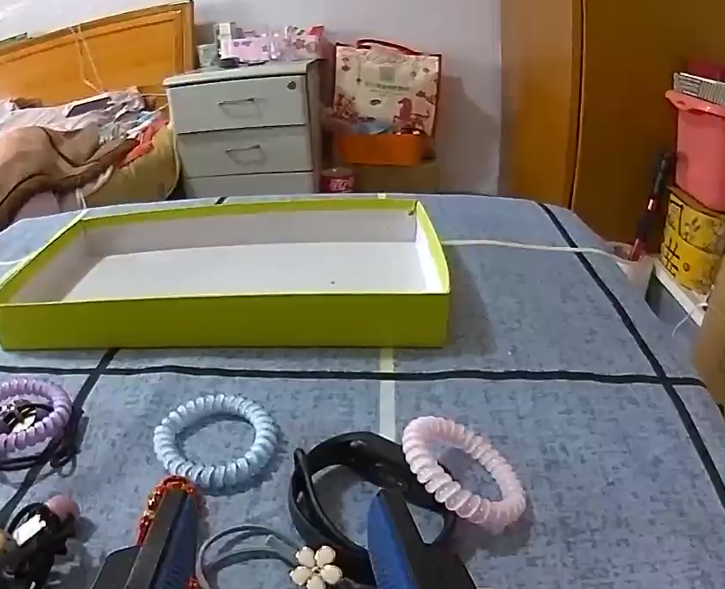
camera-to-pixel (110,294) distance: 13 in.
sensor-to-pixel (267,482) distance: 8 in.
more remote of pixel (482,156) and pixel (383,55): Pixel (482,156).
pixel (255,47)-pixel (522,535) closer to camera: Pixel (522,535).
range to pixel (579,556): 7 in.
